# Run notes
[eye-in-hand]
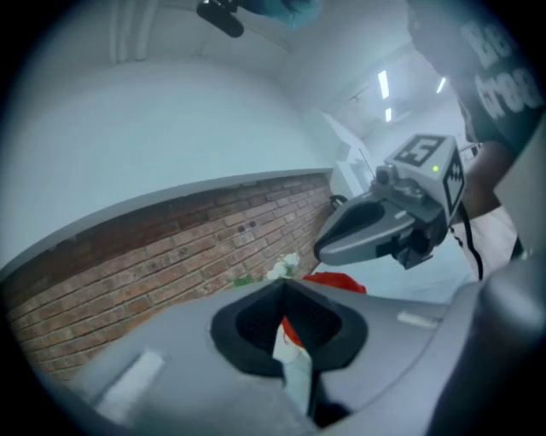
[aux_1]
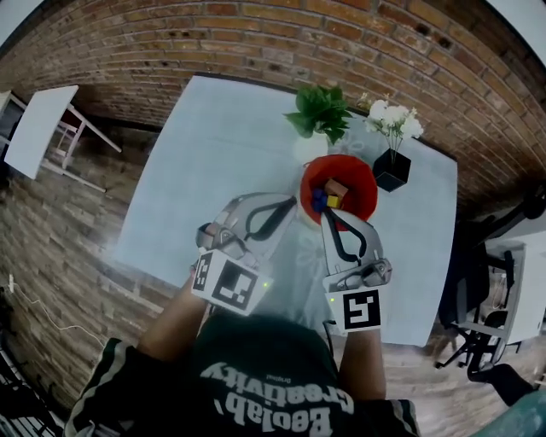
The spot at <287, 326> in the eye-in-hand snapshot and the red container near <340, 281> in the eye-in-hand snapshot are 16.6 centimeters apart.
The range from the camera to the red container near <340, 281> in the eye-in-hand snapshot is 28.2 centimeters.
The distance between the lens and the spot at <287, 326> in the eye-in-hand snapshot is 21.5 centimeters.
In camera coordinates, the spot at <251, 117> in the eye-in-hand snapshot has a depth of 78.6 centimeters.
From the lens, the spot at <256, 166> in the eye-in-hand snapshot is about 65.6 centimeters away.
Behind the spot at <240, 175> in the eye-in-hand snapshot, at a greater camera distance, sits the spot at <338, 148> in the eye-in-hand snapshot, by 61.4 centimeters.
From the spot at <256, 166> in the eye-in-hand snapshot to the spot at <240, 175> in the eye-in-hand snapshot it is 11.1 centimeters.
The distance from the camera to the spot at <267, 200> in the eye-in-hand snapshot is 80.5 centimeters.
